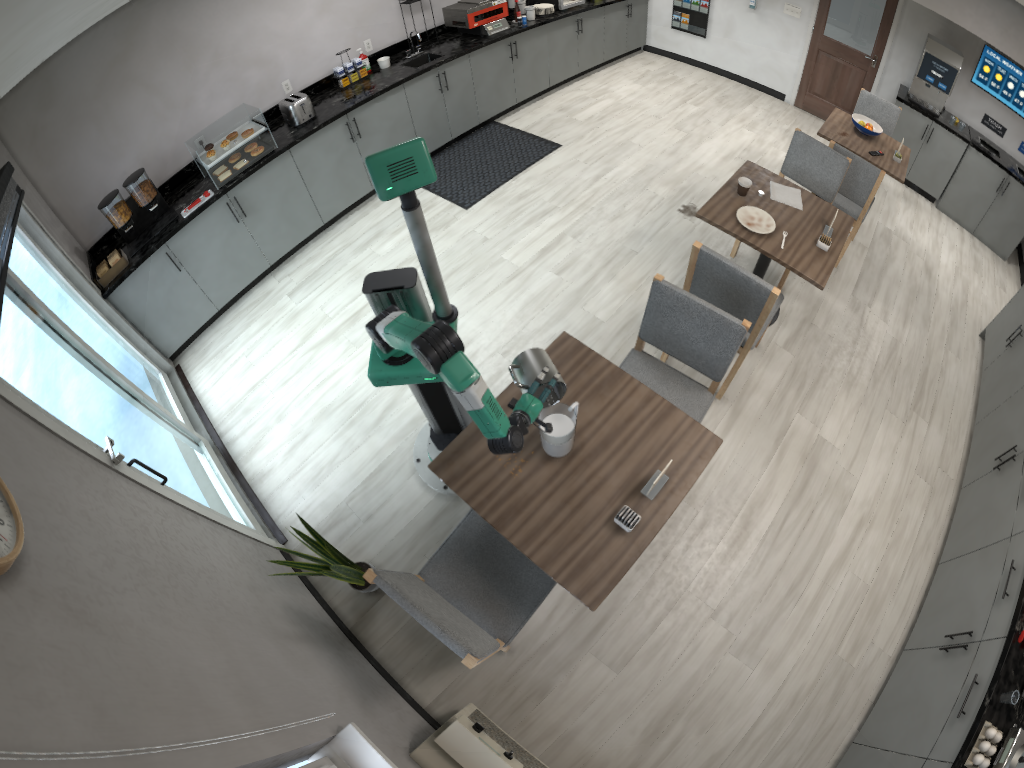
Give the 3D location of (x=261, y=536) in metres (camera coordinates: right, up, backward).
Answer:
(-1.257, -0.765, -2.041)

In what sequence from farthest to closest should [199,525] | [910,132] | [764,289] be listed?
[910,132] > [764,289] > [199,525]

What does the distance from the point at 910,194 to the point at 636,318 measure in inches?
148.64

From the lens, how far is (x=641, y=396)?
1690 millimetres

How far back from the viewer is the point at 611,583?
1.37 meters

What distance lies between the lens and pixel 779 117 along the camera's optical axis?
406.0 cm

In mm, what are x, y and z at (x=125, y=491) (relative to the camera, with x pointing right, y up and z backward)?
(-1258, -350, -1137)

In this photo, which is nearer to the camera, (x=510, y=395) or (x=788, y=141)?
(x=510, y=395)

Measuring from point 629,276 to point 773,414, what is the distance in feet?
4.18

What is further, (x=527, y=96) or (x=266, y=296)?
(x=527, y=96)

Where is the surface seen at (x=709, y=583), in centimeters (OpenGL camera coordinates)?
(94.9, -95.9, -198.1)

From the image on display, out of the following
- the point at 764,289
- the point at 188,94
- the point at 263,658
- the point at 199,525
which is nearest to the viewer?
the point at 263,658

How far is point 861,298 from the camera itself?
2.74m

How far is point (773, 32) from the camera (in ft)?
12.13

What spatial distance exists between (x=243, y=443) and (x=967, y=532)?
4.27m

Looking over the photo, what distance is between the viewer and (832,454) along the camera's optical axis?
2.22 m

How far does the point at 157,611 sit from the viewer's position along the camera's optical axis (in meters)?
0.85

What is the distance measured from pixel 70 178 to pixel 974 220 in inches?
308.59

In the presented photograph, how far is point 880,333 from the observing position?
8.453 feet

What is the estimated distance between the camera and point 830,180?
235.3 centimetres

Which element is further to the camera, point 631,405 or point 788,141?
point 788,141

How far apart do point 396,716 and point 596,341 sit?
221.6 cm

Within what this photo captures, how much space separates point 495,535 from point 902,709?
2080mm
